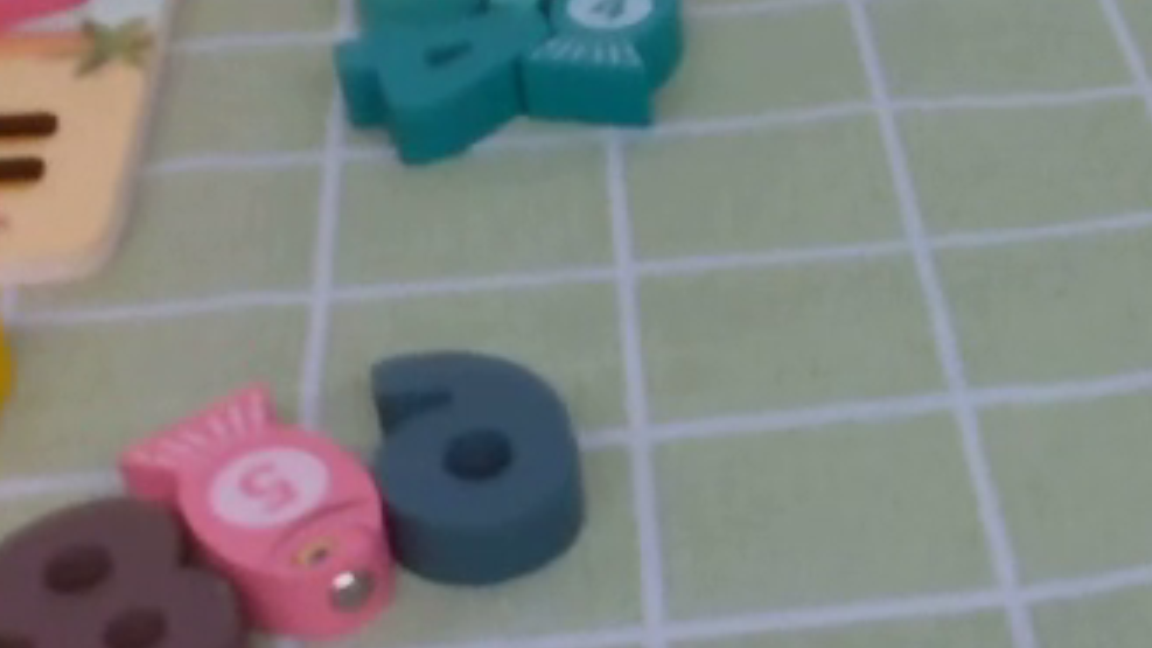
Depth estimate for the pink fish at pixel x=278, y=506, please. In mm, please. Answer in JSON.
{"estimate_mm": 300}
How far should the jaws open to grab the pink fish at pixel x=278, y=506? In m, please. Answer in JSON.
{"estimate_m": 0.025}
